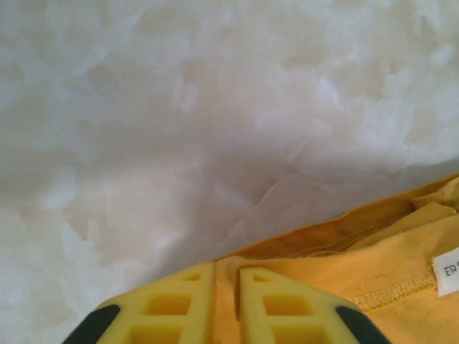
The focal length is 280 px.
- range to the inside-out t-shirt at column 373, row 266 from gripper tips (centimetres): 8.0
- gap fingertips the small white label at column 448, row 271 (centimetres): 11.1
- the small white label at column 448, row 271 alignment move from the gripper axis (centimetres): 10.4 to the right and 2.6 down
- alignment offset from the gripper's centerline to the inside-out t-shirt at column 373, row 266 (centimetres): 6.9 to the right and 2.5 down
